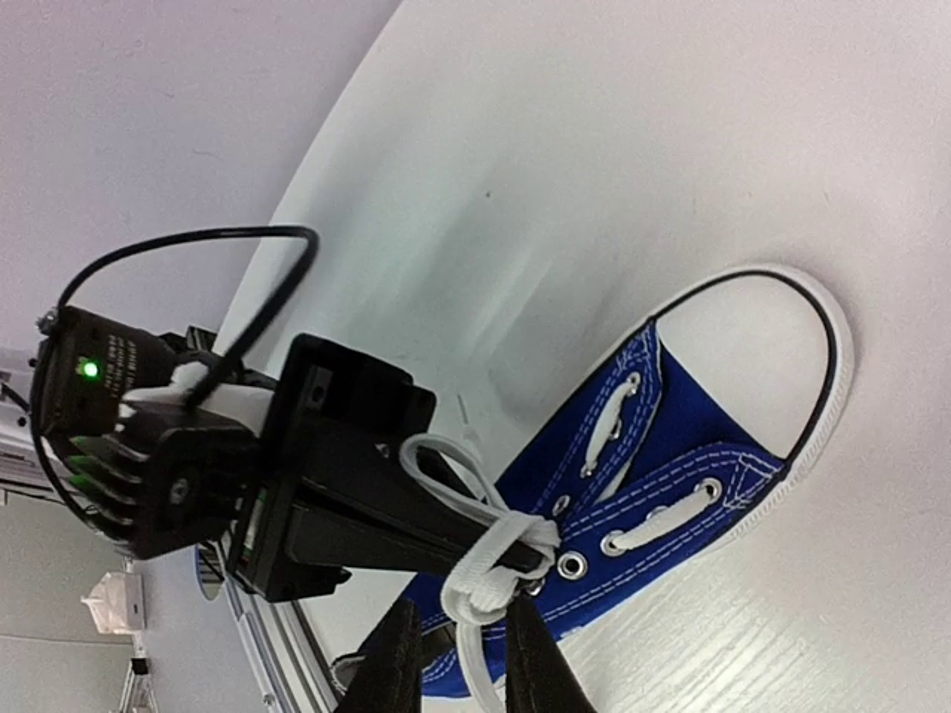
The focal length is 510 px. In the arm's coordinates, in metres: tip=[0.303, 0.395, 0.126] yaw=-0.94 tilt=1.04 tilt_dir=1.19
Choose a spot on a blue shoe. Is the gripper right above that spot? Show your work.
Blue shoe: pixel (711, 407)
Going straight down, the gripper lands at: (638, 578)
Offset right in the image ≈ 0.030 m
Offset up in the image ≈ 0.053 m
Image right, in the arm's axes = (cos(yaw), sin(yaw)) = (cos(-0.94), sin(-0.94)) = (0.590, -0.808)
Image up, in the arm's axes = (-sin(yaw), cos(yaw)) = (0.808, 0.590)
Move = offset right * image right + offset up * image up = 0.030 * (0.590, -0.808) + 0.053 * (0.808, 0.590) = (0.061, 0.007) m
New position = tip + move = (0.303, 0.395) + (0.061, 0.007) = (0.364, 0.402) m
Distance to move = sqrt(0.061^2 + 0.007^2) = 0.061 m
Lined up (within 0.02 m)? 0.061 >= 0.02, so no
